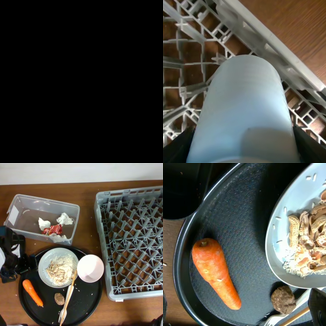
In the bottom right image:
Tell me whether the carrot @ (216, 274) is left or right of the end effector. Left for the carrot @ (216, 274).
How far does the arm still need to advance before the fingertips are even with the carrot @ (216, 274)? Still 57mm.
